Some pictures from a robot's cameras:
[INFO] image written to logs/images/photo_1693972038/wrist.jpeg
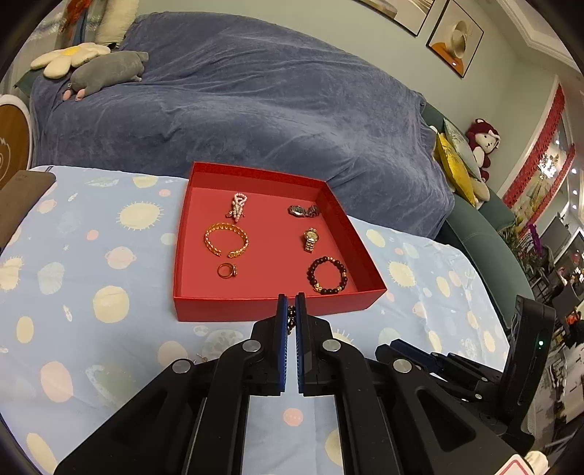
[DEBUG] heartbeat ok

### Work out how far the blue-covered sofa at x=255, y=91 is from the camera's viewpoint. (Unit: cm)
About 87.7 cm

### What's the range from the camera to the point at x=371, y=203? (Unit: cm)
About 91.2 cm

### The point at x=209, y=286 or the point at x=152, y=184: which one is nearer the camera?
The point at x=209, y=286

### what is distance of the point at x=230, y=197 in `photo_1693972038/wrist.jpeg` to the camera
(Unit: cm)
About 36.0 cm

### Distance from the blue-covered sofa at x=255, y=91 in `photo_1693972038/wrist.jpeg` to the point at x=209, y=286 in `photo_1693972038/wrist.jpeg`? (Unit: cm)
About 100.2 cm

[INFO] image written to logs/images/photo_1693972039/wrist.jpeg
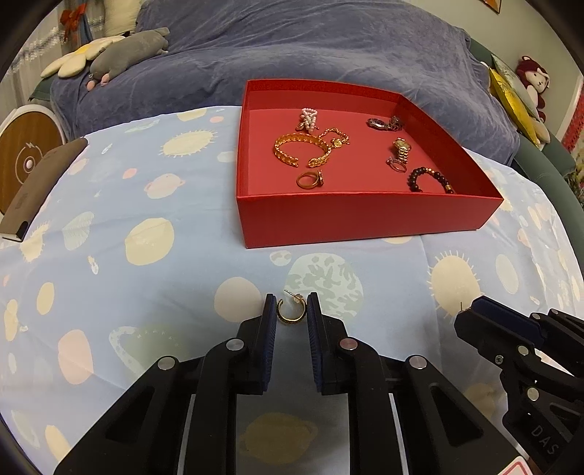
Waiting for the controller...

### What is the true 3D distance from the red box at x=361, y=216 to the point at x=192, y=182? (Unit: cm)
About 15.0 cm

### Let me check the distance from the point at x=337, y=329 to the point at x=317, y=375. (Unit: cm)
About 2.3 cm

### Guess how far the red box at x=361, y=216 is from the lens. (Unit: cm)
About 14.1 cm

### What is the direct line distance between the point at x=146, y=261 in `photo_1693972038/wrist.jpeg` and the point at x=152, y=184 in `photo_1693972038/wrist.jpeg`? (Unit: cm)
About 16.3 cm

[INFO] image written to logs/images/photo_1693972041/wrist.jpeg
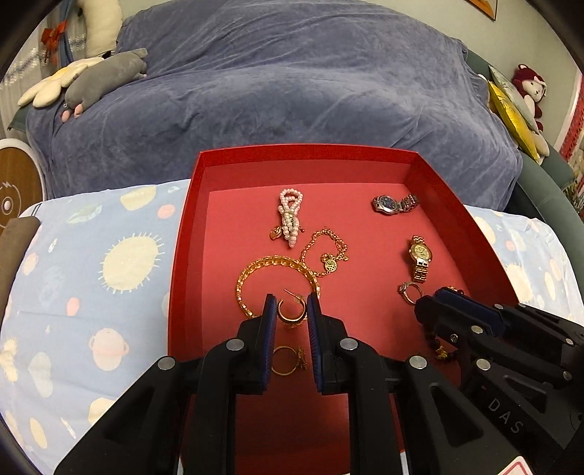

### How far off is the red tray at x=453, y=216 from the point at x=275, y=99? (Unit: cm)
About 53.2 cm

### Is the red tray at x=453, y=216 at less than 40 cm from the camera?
Yes

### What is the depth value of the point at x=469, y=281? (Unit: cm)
About 16.6 cm

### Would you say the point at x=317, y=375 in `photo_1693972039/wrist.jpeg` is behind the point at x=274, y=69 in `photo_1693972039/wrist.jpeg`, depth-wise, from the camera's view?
No

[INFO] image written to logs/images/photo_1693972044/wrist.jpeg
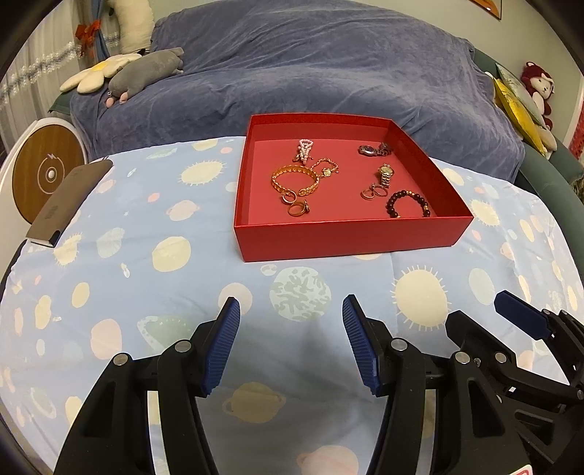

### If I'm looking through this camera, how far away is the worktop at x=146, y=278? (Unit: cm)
About 19.0 cm

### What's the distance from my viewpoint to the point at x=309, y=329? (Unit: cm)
About 17.2 cm

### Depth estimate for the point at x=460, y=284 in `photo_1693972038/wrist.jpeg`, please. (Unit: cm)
About 45.1 cm

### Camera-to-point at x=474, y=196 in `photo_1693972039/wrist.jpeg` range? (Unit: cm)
About 13.7 cm

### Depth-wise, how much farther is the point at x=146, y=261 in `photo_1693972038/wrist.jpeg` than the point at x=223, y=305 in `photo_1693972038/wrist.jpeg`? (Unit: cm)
About 3.5 cm

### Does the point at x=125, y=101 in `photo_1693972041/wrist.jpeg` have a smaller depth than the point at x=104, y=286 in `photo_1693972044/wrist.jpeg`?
No

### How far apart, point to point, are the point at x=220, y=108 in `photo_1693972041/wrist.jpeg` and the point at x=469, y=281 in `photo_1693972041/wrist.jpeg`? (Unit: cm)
About 64.6 cm

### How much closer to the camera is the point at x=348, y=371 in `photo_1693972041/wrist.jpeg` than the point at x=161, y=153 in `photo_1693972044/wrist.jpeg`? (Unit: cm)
26.1 cm

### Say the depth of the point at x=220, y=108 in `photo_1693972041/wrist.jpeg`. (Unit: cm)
About 51.0 cm

